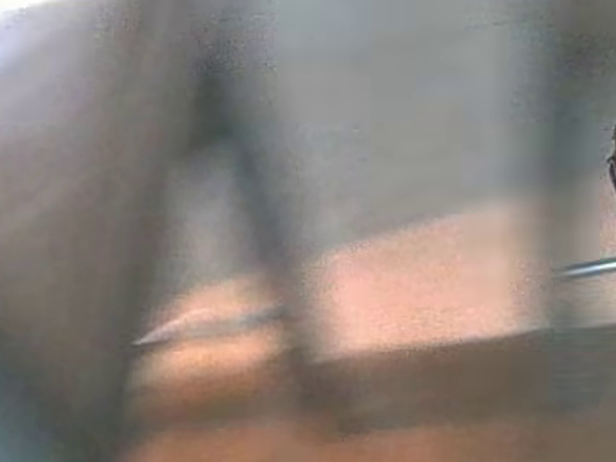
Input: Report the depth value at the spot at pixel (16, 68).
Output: 51 cm
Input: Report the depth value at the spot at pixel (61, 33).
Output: 54 cm
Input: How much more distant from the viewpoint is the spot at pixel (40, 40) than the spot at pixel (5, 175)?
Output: 9 cm
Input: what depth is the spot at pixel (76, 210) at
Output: 42 cm
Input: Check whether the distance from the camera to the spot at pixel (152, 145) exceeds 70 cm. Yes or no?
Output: no
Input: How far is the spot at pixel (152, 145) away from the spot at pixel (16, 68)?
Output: 12 cm
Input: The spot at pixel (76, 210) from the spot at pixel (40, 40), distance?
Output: 17 cm
